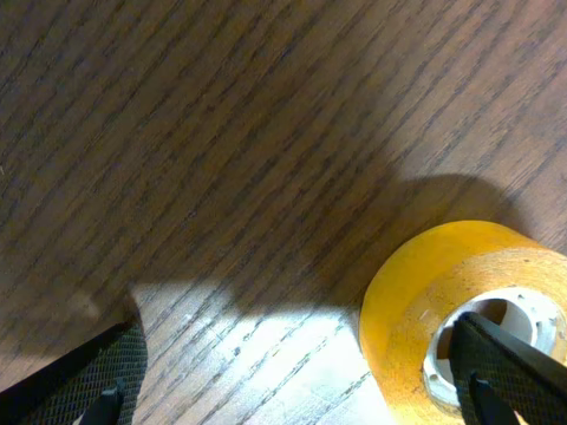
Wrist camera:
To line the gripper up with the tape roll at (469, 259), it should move 3.8 centimetres to the right and 2.9 centimetres up.
